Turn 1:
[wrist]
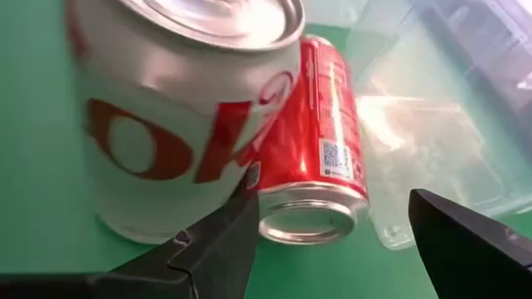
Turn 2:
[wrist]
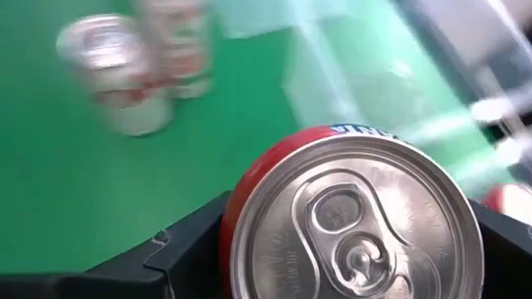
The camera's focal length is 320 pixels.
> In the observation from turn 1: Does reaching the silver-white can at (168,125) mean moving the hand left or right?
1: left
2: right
1: left
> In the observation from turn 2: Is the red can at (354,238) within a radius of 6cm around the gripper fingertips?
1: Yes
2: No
1: Yes
